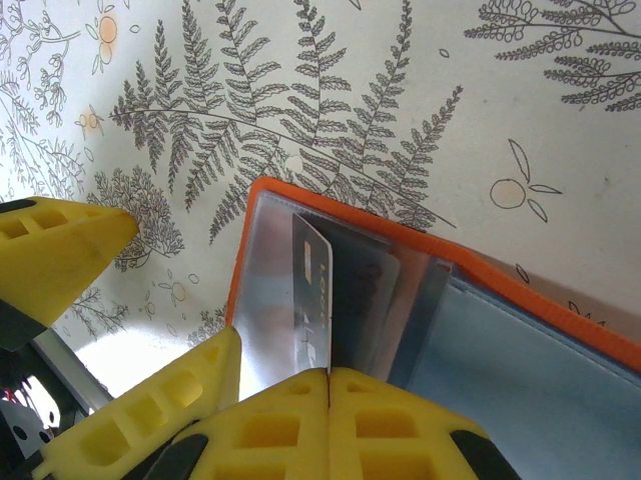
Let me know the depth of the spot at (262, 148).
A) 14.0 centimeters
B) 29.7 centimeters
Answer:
A
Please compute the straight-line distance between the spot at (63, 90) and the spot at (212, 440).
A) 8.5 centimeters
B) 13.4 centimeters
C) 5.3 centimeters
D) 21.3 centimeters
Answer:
D
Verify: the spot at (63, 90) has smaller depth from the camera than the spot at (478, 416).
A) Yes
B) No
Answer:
B
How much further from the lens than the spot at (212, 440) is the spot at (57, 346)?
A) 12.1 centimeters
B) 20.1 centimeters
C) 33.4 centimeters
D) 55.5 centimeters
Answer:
B
